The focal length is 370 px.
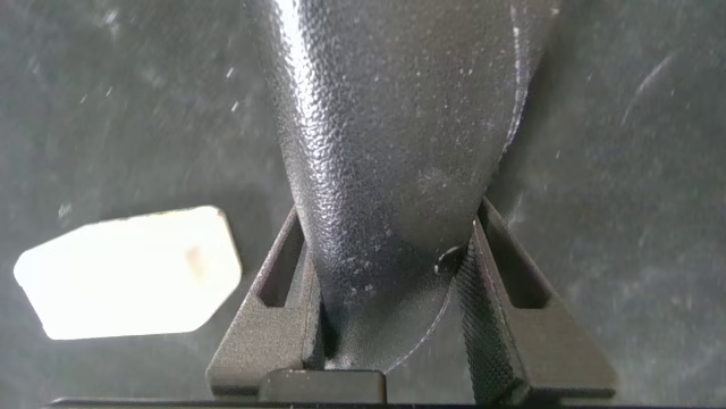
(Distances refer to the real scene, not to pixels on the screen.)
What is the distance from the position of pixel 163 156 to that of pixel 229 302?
0.079 meters

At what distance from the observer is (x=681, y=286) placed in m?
0.140

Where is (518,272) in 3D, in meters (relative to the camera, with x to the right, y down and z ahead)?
(0.042, 0.017, 0.098)

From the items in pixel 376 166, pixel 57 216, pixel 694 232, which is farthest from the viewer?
pixel 57 216

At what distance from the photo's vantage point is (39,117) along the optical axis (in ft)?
0.602

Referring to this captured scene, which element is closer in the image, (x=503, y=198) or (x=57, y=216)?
(x=503, y=198)

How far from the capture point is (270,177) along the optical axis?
0.164 meters

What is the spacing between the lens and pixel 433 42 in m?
0.054

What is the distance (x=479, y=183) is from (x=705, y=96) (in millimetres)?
105

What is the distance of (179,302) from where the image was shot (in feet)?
0.486

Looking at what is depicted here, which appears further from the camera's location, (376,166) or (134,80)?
(134,80)

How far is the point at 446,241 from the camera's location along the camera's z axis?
0.259ft

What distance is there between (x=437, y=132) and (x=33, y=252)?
184 millimetres

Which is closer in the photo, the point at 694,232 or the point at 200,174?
the point at 694,232

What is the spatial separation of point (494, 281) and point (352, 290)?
0.036 metres

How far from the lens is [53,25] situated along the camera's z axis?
165mm

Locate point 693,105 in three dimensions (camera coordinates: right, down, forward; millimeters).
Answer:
(110, -34, 121)

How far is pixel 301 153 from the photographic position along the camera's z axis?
0.065 metres

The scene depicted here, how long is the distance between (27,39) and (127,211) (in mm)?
90

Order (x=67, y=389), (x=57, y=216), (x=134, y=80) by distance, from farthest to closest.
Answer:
(x=67, y=389), (x=57, y=216), (x=134, y=80)

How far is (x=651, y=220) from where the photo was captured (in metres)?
0.135

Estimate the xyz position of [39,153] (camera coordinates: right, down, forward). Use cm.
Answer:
(-16.9, -2.8, 19.1)

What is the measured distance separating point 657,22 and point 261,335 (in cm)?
15.0
